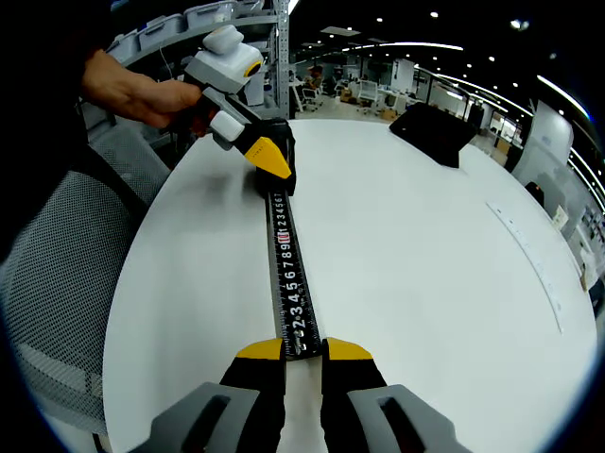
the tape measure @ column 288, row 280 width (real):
2 centimetres
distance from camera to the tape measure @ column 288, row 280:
14 centimetres
